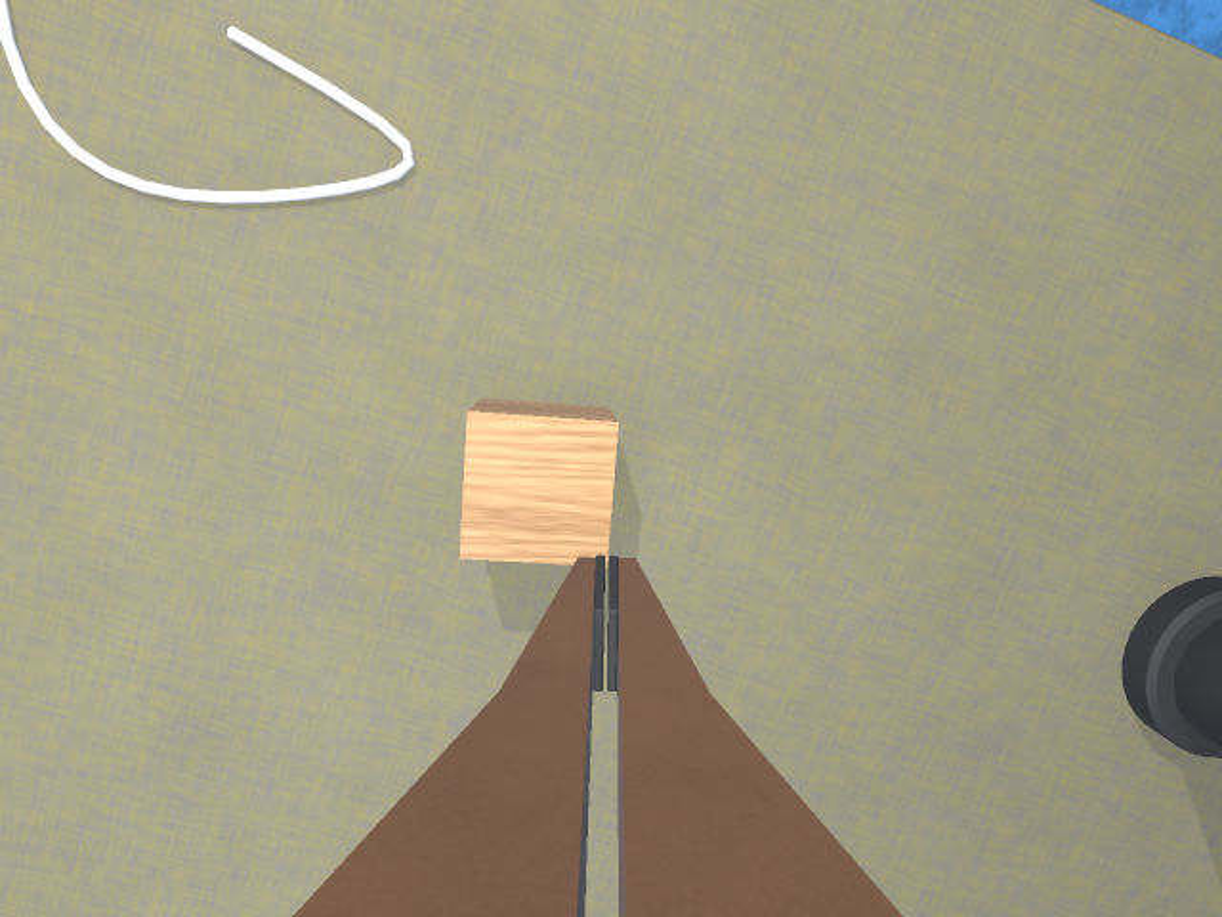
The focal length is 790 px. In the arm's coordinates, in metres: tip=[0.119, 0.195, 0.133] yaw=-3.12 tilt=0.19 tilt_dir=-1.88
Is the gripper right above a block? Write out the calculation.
Block: pixel (537, 482)
Spot straight below the gripper: (585, 471)
Offset right in the picture ≈ -0.019 m
Offset up in the picture ≈ -0.004 m
Picture right, in the arm's axes = (cos(yaw), sin(yaw)) = (cos(-3.12), sin(-3.12)) = (-1.000, -0.022)
Picture up, in the arm's axes = (-sin(yaw), cos(yaw)) = (0.022, -1.000)
Move = offset right × picture right + offset up × picture up = -0.019 × (-1.000, -0.022) + (-0.004) × (0.022, -1.000) = (0.019, 0.004) m
New position = tip + move = (0.119, 0.195) + (0.019, 0.004) = (0.138, 0.199) m
Distance to move = √(0.019² + 0.004²) = 0.019 m
Lined up (within 0.02 m)? 0.019 < 0.02, so yes
